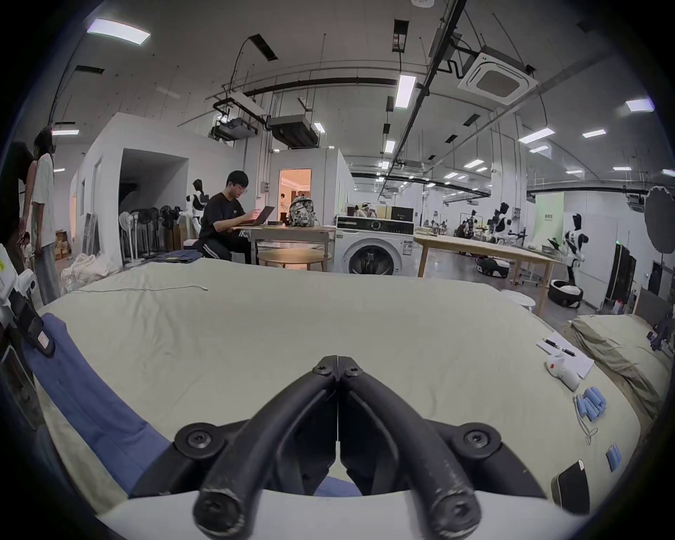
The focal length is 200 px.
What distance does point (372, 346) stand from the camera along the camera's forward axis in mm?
439

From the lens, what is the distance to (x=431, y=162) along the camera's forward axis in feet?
24.960

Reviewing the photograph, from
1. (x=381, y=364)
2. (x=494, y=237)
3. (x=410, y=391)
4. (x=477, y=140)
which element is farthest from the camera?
(x=477, y=140)

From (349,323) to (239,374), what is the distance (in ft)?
1.032

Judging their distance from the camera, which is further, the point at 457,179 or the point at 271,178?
the point at 457,179

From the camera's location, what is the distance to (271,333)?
45.9 centimetres

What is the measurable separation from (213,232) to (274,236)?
1.952 ft

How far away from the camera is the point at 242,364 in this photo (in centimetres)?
34.4

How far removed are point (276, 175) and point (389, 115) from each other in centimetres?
509.5

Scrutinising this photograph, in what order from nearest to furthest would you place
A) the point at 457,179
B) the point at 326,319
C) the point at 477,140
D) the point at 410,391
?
the point at 410,391, the point at 326,319, the point at 477,140, the point at 457,179

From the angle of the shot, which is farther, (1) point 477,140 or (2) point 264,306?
(1) point 477,140

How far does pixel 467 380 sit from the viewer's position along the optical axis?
31.2cm

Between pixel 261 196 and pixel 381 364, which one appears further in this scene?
pixel 261 196

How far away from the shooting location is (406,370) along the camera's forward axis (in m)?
0.362

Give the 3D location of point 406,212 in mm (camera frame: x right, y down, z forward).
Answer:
(2840, -2389, 7733)

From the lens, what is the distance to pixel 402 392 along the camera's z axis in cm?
30.5

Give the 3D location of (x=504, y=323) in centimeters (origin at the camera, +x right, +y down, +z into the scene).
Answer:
(57.8, 18.6, 51.6)

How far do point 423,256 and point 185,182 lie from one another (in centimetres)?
542.9

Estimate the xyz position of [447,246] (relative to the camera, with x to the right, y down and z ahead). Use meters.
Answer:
(0.850, -0.178, 1.393)

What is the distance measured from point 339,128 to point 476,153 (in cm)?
595.2

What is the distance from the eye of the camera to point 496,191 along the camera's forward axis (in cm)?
478.4

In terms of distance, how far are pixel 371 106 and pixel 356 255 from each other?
7.486 meters

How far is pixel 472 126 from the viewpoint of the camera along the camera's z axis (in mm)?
5522
